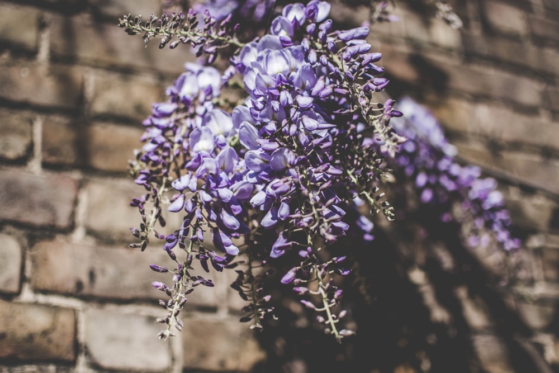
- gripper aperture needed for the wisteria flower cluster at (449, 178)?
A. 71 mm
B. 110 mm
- A
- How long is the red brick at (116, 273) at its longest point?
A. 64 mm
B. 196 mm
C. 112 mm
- B
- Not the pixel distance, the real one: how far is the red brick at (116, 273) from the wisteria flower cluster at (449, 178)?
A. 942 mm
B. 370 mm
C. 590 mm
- B
